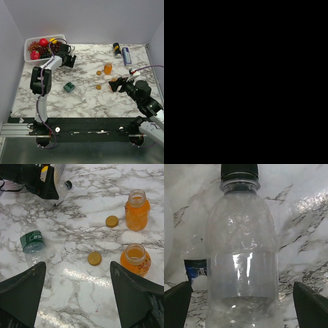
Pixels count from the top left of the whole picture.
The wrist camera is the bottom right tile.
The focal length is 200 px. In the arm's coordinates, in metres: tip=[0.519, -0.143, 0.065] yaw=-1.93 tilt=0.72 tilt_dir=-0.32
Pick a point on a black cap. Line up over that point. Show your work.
Black cap: at (239, 168)
Where the gripper would land: (241, 286)
Gap right in the image ≈ -0.002 m
Gap up in the image ≈ 0.087 m
Image right, in the arm's axes = (cos(yaw), sin(yaw)) = (cos(-1.93), sin(-1.93)) = (-0.352, -0.936)
Image up, in the arm's axes = (-sin(yaw), cos(yaw)) = (0.936, -0.352)
Move = gap right × image right + gap up × image up = -0.002 × (-0.352, -0.936) + 0.087 × (0.936, -0.352) = (0.082, -0.029) m
Target = tip + move = (0.519, -0.143) + (0.082, -0.029) = (0.601, -0.172) m
Distance to move = √(0.082² + (-0.029)²) = 0.087 m
Lined up before the move (within 0.02 m)? 0.087 ≥ 0.02, so no
